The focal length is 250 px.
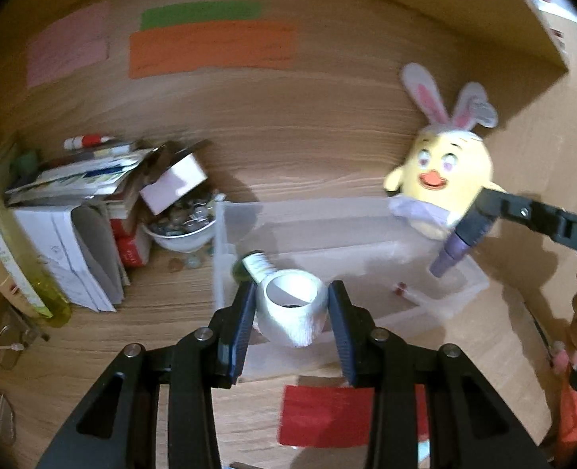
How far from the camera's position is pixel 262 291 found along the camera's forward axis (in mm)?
119

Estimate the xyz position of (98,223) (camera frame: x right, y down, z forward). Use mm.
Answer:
(-183, -9, 183)

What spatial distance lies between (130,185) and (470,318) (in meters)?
0.427

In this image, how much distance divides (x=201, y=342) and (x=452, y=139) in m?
0.369

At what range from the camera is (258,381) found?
0.185m

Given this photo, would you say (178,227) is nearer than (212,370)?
No

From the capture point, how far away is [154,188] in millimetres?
232

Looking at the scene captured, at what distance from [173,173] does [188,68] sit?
0.432ft

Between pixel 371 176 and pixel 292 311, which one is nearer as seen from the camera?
pixel 292 311

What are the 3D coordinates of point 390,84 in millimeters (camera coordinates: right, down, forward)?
(155, -227, 298)

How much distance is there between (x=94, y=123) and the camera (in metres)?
0.217

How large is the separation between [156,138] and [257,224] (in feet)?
0.577

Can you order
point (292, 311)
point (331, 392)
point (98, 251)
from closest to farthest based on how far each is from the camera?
point (292, 311)
point (331, 392)
point (98, 251)

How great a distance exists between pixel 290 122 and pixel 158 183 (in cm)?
18.7

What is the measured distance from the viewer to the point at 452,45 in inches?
10.00

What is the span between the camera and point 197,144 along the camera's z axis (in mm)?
288

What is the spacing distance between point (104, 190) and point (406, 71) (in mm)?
407

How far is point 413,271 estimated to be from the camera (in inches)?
11.59

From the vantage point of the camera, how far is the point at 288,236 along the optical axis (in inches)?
11.57

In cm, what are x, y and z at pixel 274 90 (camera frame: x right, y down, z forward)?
(-1.9, -18.2, 27.3)

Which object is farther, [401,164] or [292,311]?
[401,164]

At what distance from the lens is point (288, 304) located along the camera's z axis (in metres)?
0.134

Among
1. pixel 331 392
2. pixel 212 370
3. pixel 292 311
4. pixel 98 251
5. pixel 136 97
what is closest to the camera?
pixel 212 370
